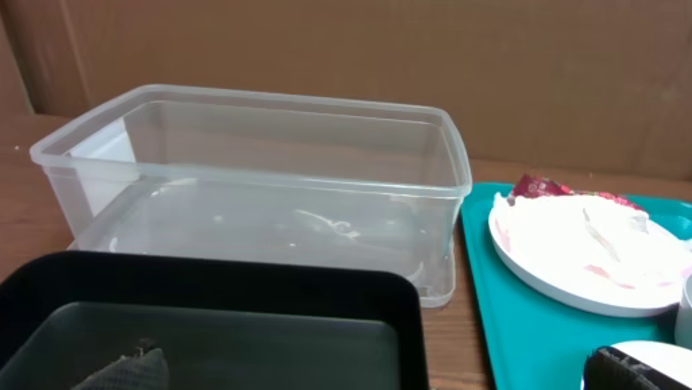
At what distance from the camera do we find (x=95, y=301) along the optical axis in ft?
1.089

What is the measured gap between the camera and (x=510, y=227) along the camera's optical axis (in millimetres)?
416

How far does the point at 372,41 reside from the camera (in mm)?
555

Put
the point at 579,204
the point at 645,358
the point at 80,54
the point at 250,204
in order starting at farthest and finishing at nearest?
the point at 80,54, the point at 579,204, the point at 250,204, the point at 645,358

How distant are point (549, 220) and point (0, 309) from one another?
435 mm

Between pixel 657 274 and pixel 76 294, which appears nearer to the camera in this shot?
pixel 76 294

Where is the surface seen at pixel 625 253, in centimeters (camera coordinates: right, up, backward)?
(25.1, -5.2, -37.4)

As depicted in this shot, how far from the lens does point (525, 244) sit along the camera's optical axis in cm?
39.7

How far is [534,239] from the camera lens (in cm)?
40.3

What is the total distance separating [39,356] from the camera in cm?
28.8

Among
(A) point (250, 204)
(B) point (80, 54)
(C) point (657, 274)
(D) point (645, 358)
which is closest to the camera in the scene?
(D) point (645, 358)

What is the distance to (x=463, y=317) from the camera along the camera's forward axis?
0.334 m

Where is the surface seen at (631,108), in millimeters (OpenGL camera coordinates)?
(372, 113, -545)

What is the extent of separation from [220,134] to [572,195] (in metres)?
0.374

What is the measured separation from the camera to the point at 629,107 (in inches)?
21.45

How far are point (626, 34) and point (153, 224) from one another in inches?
21.72

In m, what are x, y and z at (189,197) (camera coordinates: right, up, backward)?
(-0.110, -0.002, -0.318)

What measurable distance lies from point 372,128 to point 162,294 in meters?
0.251

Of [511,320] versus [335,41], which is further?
[335,41]

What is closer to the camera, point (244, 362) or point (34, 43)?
point (244, 362)

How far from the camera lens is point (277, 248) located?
0.337 metres

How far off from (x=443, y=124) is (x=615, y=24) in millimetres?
275

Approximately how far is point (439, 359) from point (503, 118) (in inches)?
14.97
